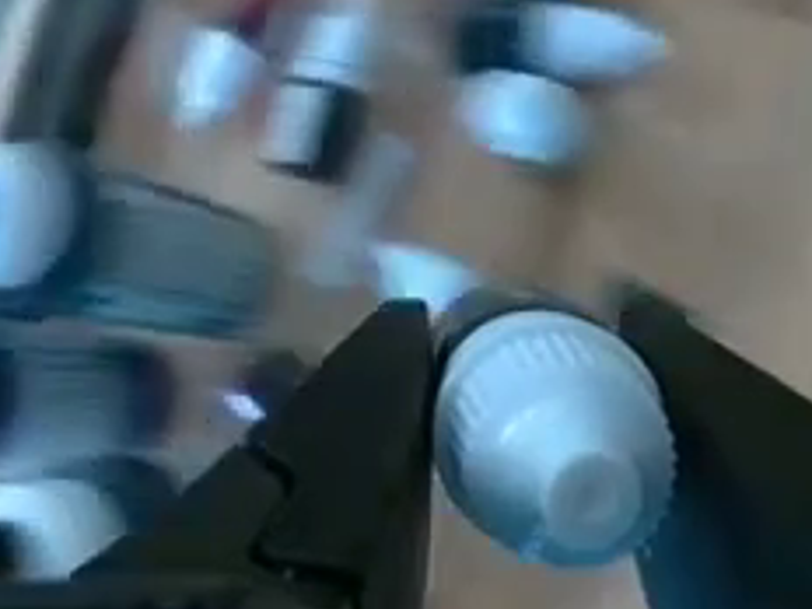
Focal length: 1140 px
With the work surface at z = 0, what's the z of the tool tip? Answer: ~15.0cm
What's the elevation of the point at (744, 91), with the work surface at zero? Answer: ~0.0cm
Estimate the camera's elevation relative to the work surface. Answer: ~25.8cm
